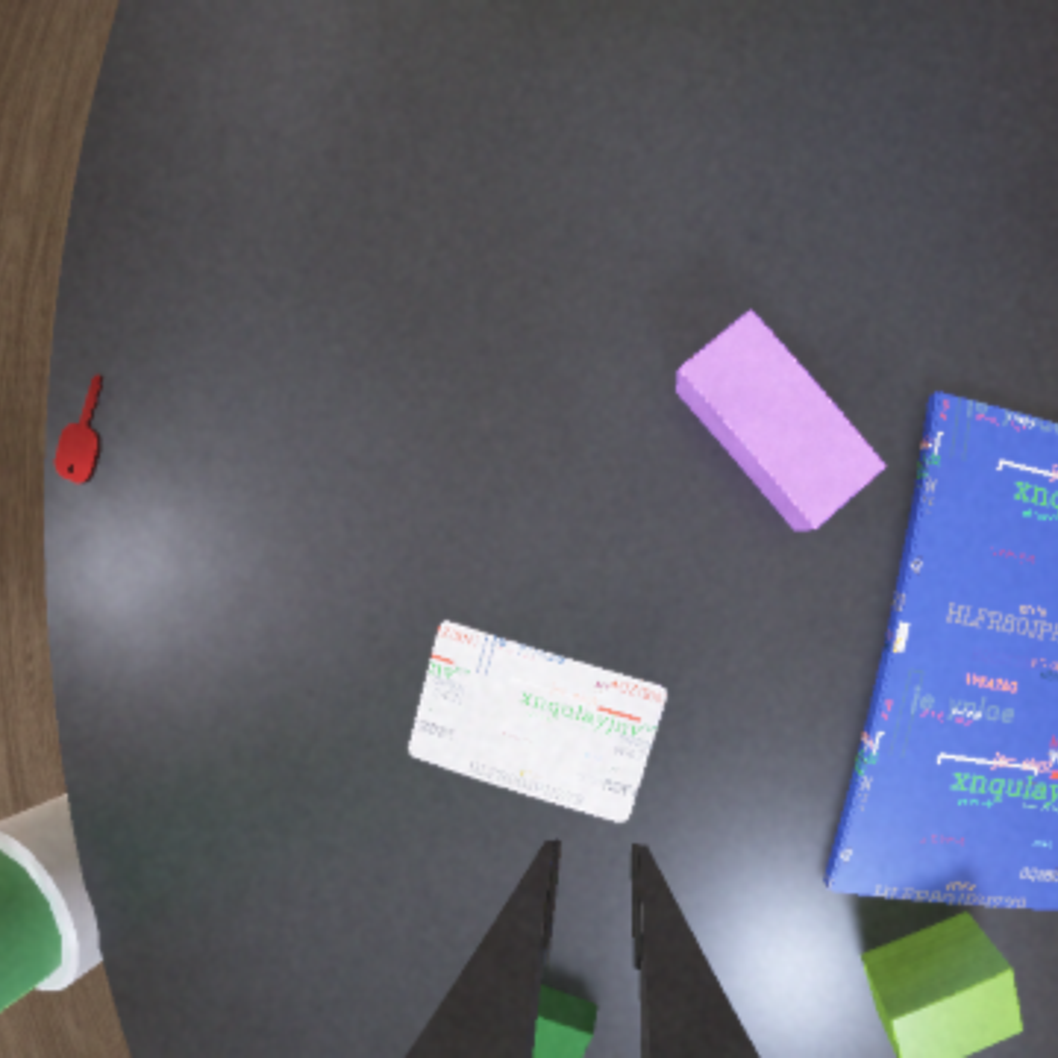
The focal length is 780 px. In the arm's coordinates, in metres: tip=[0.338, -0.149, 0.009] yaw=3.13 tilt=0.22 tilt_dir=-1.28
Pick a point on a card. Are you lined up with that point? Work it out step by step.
Card: at (536, 721)
Where the gripper would land: (620, 736)
Offset right in the image ≈ -0.030 m
Offset up in the image ≈ 0.004 m
Image right, in the arm's axes = (cos(yaw), sin(yaw)) = (cos(3.13), sin(3.13)) = (-1.000, 0.012)
Image up, in the arm's axes = (-sin(yaw), cos(yaw)) = (-0.012, -1.000)
Move = offset right * image right + offset up * image up = -0.030 * (-1.000, 0.012) + 0.004 * (-0.012, -1.000) = (0.030, -0.004) m
Goal = tip + move = (0.338, -0.149) + (0.030, -0.004) = (0.368, -0.153) m
Length of the move = sqrt(0.030^2 + (-0.004)^2) = 0.030 m
Lined up (within 0.02 m)? 0.030 >= 0.02, so no
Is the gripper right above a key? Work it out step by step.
Key: at (80, 442)
Where the gripper would land: (620, 736)
Offset right in the image ≈ -0.242 m
Offset up in the image ≈ 0.102 m
Image right, in the arm's axes = (cos(yaw), sin(yaw)) = (cos(3.13), sin(3.13)) = (-1.000, 0.012)
Image up, in the arm's axes = (-sin(yaw), cos(yaw)) = (-0.012, -1.000)
Move = offset right * image right + offset up * image up = -0.242 * (-1.000, 0.012) + 0.102 * (-0.012, -1.000) = (0.241, -0.105) m
Goal = tip + move = (0.338, -0.149) + (0.241, -0.105) = (0.579, -0.254) m
Length of the move = sqrt(0.241^2 + (-0.105)^2) = 0.263 m
Lined up (within 0.02 m)? 0.263 >= 0.02, so no
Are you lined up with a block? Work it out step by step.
Block: at (562, 1024)
Where the gripper would land: (620, 736)
Offset right in the image ≈ -0.015 m
Offset up in the image ≈ -0.112 m
Image right, in the arm's axes = (cos(yaw), sin(yaw)) = (cos(3.13), sin(3.13)) = (-1.000, 0.012)
Image up, in the arm's axes = (-sin(yaw), cos(yaw)) = (-0.012, -1.000)
Move = offset right * image right + offset up * image up = -0.015 * (-1.000, 0.012) + (-0.112) * (-0.012, -1.000) = (0.016, 0.112) m
Goal = tip + move = (0.338, -0.149) + (0.016, 0.112) = (0.354, -0.037) m
Length of the move = sqrt(0.016^2 + 0.112^2) = 0.113 m
Lined up (within 0.02 m)? 0.113 >= 0.02, so no
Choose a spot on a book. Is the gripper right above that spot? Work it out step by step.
Book: at (1021, 665)
Where the gripper would land: (620, 736)
Offset right in the image ≈ 0.147 m
Offset up in the image ≈ 0.032 m
Image right, in the arm's axes = (cos(yaw), sin(yaw)) = (cos(3.13), sin(3.13)) = (-1.000, 0.012)
Image up, in the arm's axes = (-sin(yaw), cos(yaw)) = (-0.012, -1.000)
Move = offset right * image right + offset up * image up = 0.147 * (-1.000, 0.012) + 0.032 * (-0.012, -1.000) = (-0.147, -0.030) m
Goal = tip + move = (0.338, -0.149) + (-0.147, -0.030) = (0.191, -0.179) m
Length of the move = sqrt((-0.147)^2 + (-0.030)^2) = 0.150 m
Lined up (within 0.02 m)? 0.150 >= 0.02, so no
